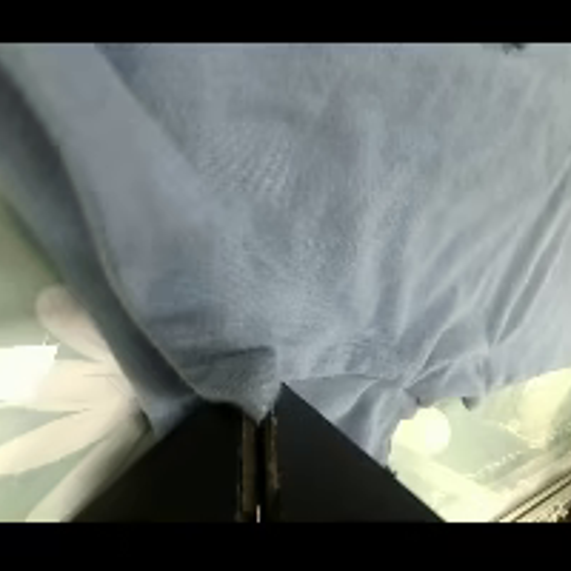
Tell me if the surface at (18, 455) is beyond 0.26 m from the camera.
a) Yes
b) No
b
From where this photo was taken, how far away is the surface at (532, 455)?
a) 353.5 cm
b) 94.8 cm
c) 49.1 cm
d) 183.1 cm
c
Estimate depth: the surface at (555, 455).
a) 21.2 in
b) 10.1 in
a
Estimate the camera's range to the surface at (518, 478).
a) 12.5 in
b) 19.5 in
b
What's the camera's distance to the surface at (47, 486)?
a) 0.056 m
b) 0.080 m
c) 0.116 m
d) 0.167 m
d
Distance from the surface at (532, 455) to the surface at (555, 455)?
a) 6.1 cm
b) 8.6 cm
a
